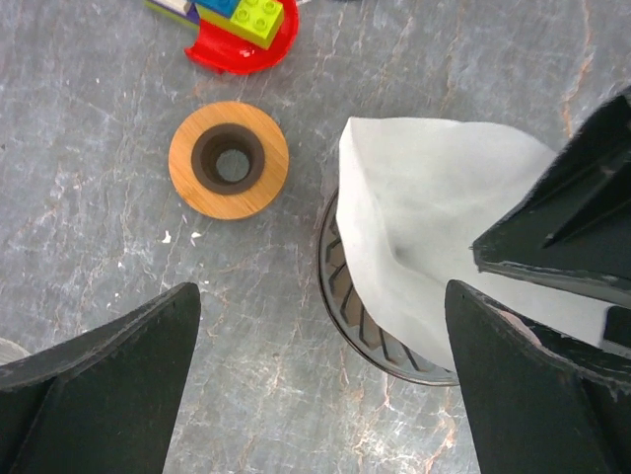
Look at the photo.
the surface at column 588, row 138-the surface at column 368, row 384 closer to camera: The surface at column 588, row 138
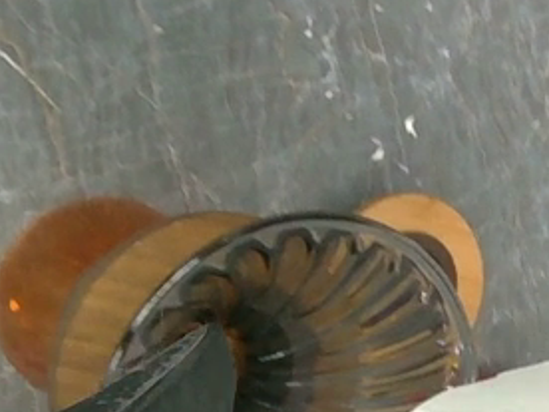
the surface at column 349, row 391-the surface at column 10, row 311 closer to camera: The surface at column 349, row 391
